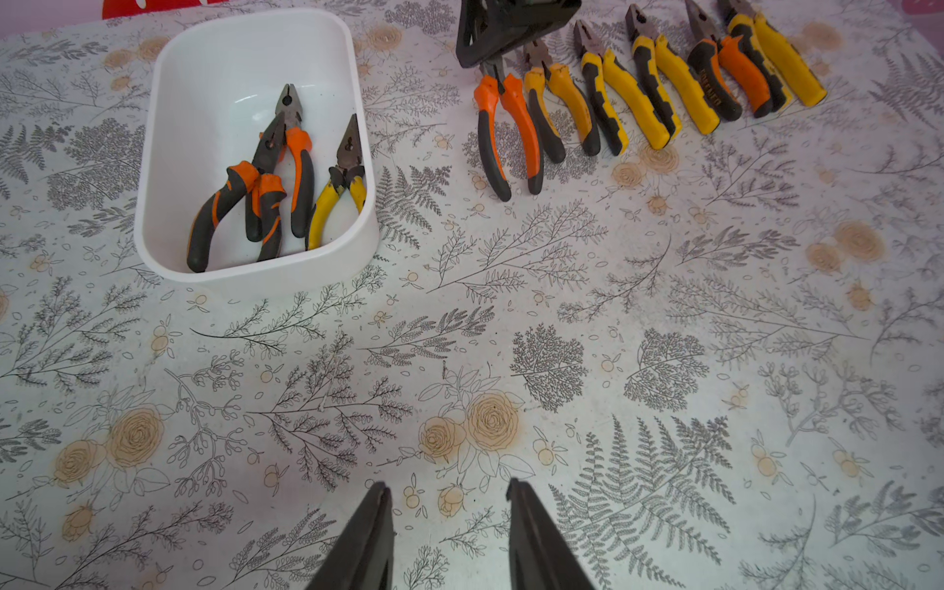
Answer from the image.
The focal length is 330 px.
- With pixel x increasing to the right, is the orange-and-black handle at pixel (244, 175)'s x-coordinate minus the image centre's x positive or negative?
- negative
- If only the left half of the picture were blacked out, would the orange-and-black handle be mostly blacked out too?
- yes
